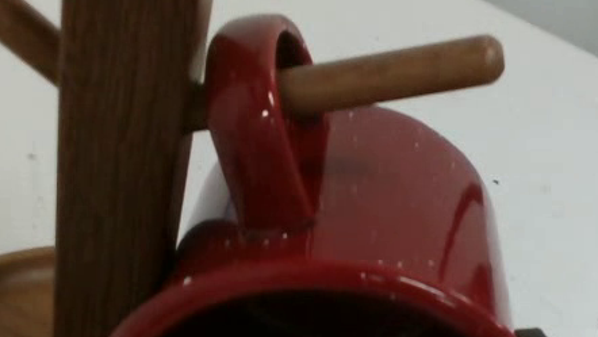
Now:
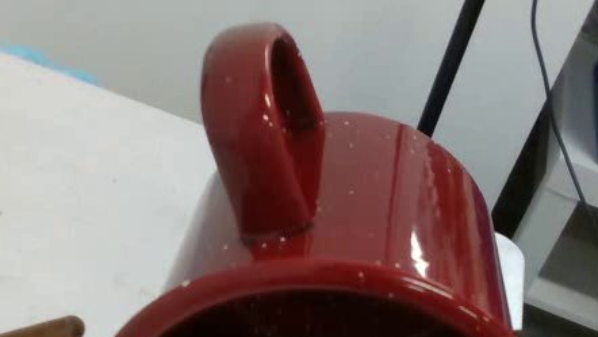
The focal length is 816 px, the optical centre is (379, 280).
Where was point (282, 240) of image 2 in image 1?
moved
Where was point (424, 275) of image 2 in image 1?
moved
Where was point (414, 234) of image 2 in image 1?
moved
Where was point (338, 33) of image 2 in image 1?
out of view
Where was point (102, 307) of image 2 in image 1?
hidden
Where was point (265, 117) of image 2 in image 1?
moved
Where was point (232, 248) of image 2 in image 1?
moved
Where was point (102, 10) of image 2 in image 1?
out of view
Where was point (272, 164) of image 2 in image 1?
moved
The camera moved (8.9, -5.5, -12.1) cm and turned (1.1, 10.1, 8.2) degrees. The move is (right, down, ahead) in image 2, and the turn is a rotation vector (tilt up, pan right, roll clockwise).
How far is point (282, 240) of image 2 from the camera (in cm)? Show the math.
In image 1: it moved, so can't triangulate
Depth by eye ≈ 14.3 cm
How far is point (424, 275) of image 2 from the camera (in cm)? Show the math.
In image 1: it moved, so can't triangulate
Depth by eye ≈ 14.2 cm
